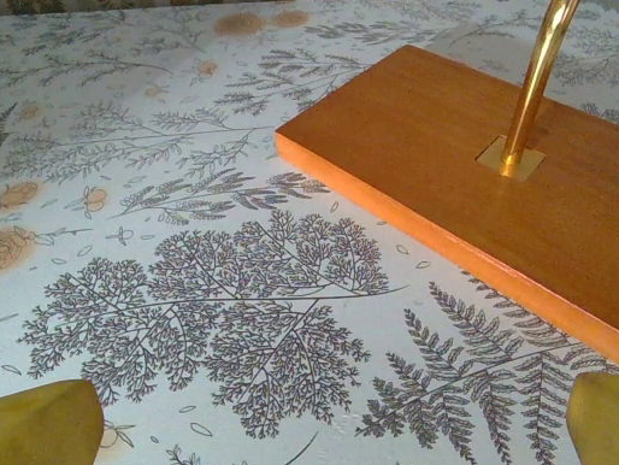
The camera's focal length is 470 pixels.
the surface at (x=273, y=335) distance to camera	19.3 centimetres
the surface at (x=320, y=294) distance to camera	20.5 centimetres
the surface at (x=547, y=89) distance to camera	29.3 centimetres
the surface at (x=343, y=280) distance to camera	20.9 centimetres
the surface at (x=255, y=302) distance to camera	20.4 centimetres
